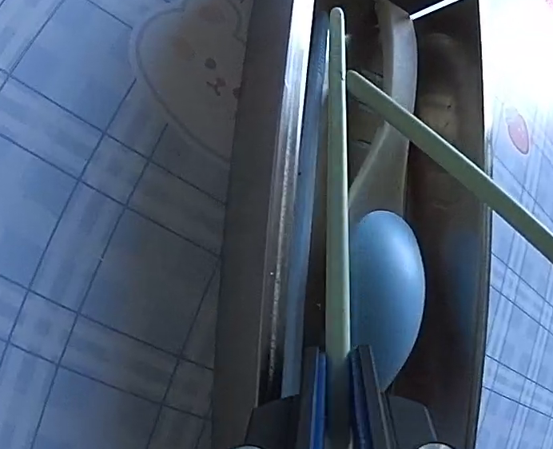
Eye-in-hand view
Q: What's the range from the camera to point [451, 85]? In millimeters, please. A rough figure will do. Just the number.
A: 190
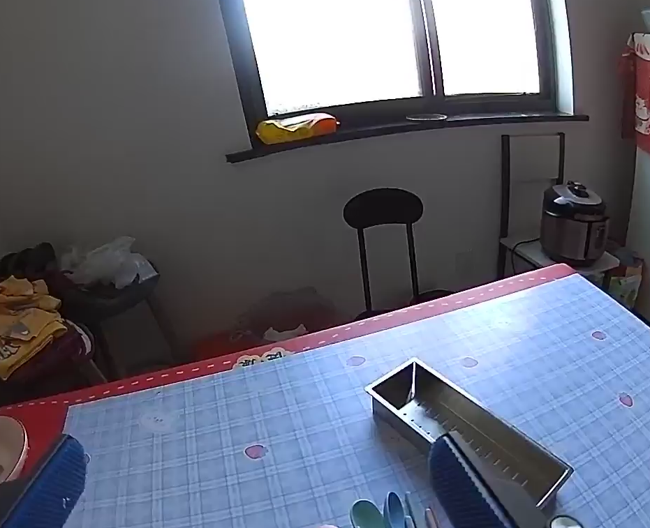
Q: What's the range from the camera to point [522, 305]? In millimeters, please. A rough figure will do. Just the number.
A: 760
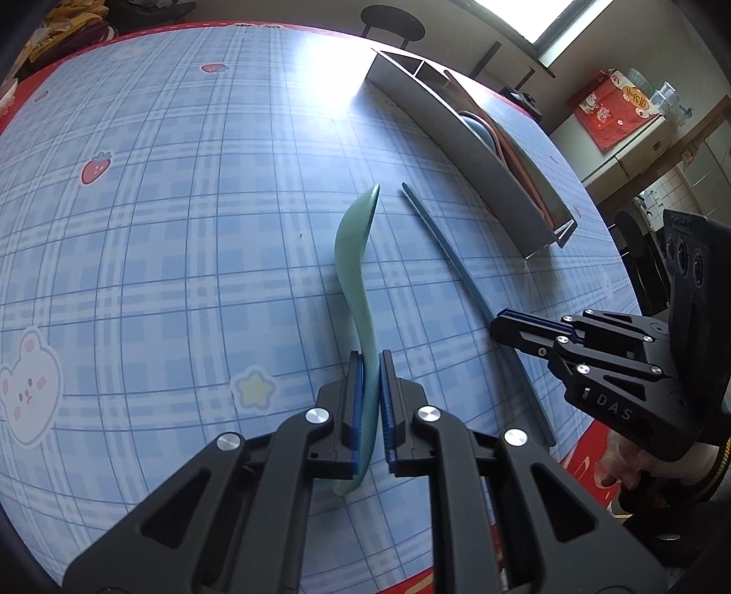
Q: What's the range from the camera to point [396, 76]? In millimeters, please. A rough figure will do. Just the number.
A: 227
